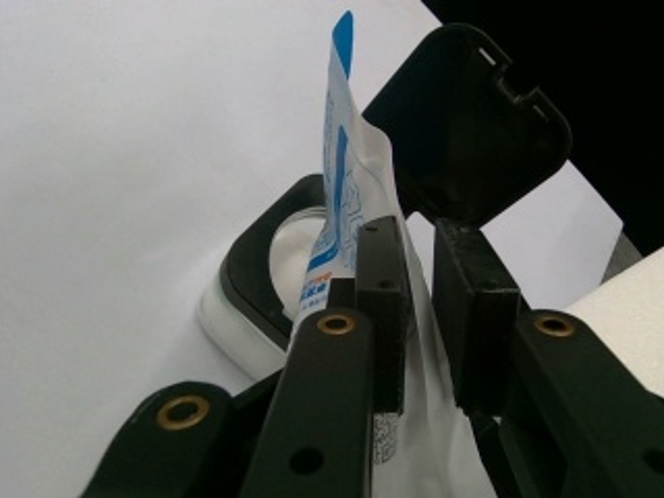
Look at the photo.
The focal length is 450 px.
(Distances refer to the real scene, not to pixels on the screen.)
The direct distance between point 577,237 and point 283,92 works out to 29 cm.
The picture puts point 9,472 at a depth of 19 cm.
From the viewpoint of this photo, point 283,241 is 19 cm away.
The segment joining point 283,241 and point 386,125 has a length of 7 cm.
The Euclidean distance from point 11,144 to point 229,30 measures 16 cm.
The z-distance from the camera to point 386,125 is 19 cm.
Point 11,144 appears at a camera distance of 24 cm.
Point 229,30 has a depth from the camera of 32 cm.
